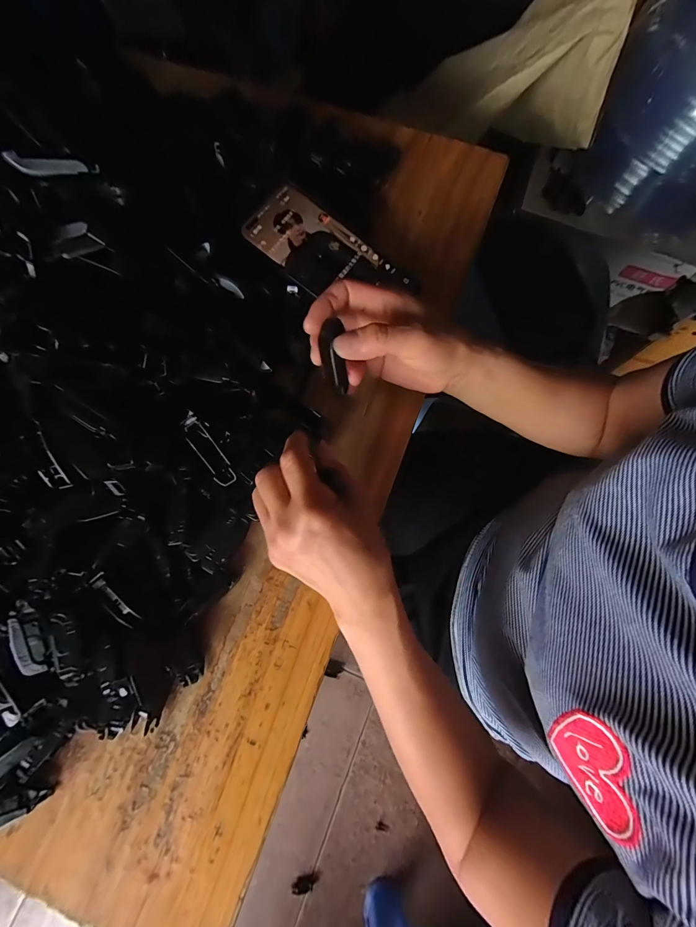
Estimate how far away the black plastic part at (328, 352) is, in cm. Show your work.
Edges: (332, 317), (338, 393)
Physical size ≈ 5.5 cm
Size in the image = √((338 − 332)² + (393 − 317)²) = 76 px
Focal length ≈ 350 px
Depth = focal length × physical size ÷ size in the image = 350 × 5.5 ÷ 76 = 25.3 cm
